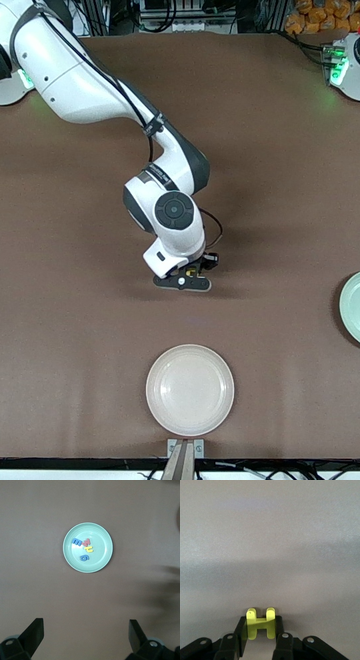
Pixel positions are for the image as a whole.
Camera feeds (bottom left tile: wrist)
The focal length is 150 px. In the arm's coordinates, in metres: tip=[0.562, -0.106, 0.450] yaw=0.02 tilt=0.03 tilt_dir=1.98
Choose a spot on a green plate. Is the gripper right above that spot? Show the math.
Green plate: pixel (104, 560)
Going straight down, the gripper lands at: (94, 580)
Error right in the image ≈ 0.040 m
Error up in the image ≈ 0.080 m
Image right, in the arm's axes = (cos(yaw), sin(yaw)) = (cos(0.02), sin(0.02)) = (1.000, 0.020)
Image up, in the arm's axes = (-sin(yaw), cos(yaw)) = (-0.020, 1.000)
Move = error right × image right + error up × image up = 0.040 × (1.000, 0.020) + 0.080 × (-0.020, 1.000) = (0.038, 0.081) m
Goal = tip + move = (0.562, -0.106) + (0.038, 0.081) = (0.600, -0.025) m
Length of the move = √(0.038² + 0.081²) = 0.089 m
Lined up (within 0.02 m)? 0.089 ≥ 0.02, so no
